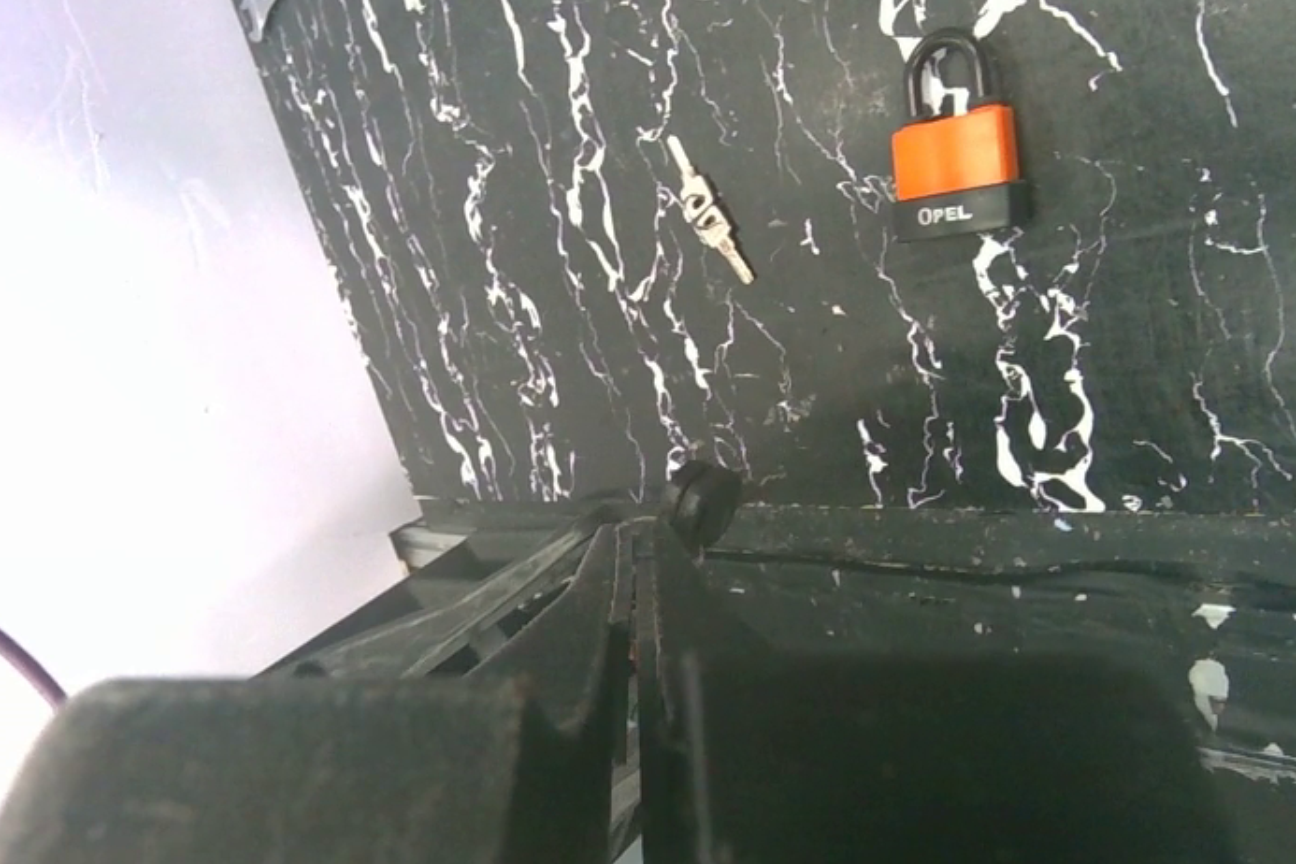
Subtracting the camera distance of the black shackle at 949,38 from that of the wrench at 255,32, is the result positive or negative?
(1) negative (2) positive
2
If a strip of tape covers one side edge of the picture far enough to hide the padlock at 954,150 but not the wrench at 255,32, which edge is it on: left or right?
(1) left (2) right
2
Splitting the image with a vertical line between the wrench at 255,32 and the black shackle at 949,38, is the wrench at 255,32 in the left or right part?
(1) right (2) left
2
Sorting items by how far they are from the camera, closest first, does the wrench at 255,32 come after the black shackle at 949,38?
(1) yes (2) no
1
